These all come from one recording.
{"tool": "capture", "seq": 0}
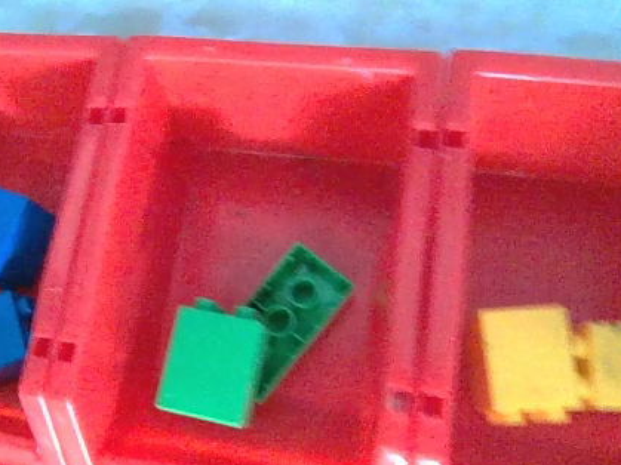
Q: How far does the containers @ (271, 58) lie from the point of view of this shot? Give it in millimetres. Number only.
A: 220
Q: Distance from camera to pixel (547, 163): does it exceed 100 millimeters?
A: yes
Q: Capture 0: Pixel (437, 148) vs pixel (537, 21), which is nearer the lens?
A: pixel (437, 148)
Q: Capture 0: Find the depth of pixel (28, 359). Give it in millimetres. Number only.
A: 191
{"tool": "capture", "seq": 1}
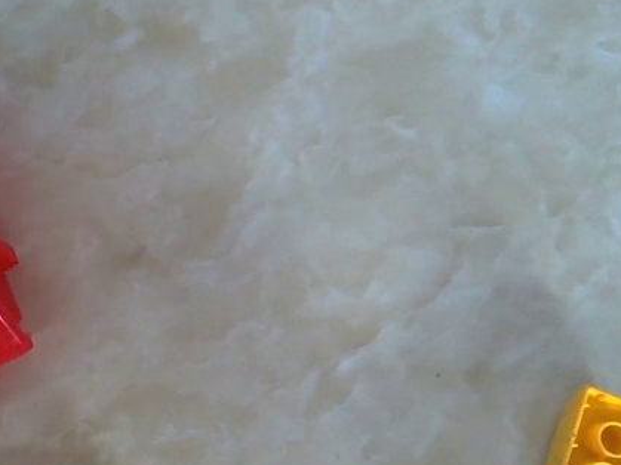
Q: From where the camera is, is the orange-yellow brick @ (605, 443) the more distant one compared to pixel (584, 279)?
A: no
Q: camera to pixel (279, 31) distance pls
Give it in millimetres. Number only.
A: 326
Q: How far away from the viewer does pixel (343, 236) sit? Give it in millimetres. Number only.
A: 282
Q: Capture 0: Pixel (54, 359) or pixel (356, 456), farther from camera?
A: pixel (356, 456)
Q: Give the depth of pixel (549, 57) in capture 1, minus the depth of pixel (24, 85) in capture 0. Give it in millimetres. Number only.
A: 60
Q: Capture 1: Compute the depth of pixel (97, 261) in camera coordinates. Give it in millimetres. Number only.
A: 283
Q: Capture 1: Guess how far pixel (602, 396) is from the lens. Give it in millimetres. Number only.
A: 231
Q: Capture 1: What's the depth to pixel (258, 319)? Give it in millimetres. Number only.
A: 269
